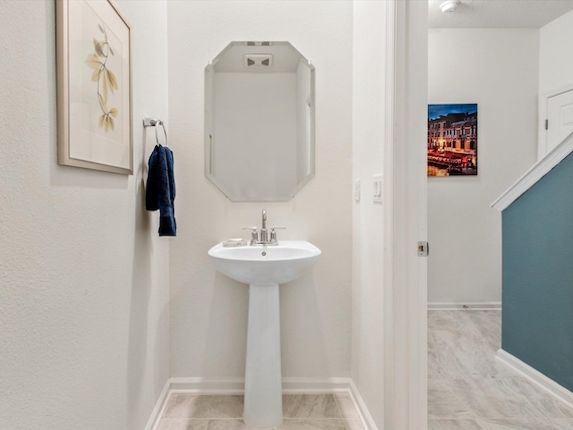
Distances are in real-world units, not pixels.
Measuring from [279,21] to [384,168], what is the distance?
3.75ft

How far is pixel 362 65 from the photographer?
5.79 ft

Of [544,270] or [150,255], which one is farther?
[544,270]

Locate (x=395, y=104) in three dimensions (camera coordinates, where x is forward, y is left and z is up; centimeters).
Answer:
(129, -39, 40)

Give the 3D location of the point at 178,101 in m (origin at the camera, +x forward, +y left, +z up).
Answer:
(1.92, 0.59, 0.62)

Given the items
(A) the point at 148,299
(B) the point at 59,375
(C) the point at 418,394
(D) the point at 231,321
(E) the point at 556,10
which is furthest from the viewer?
(E) the point at 556,10

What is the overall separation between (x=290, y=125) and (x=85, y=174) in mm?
1231

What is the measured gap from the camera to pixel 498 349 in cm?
243

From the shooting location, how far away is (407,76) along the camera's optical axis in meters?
1.29

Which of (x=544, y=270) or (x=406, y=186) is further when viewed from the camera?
(x=544, y=270)

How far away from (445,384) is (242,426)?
119 cm

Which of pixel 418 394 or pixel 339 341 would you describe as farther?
pixel 339 341

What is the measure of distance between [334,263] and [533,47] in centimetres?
311

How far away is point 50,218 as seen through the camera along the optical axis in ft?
2.67

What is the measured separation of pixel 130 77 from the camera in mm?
1307

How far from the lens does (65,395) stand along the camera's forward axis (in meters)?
0.87

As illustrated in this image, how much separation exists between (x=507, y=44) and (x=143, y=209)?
12.1ft

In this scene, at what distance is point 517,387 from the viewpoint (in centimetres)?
202

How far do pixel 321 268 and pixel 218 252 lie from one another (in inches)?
24.3

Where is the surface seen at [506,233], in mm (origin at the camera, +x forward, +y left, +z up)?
(2339, -1430, -118)

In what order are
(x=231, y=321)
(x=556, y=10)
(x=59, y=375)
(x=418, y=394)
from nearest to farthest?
(x=59, y=375) < (x=418, y=394) < (x=231, y=321) < (x=556, y=10)

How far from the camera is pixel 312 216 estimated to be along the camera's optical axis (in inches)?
78.1

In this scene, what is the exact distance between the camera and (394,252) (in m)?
1.30
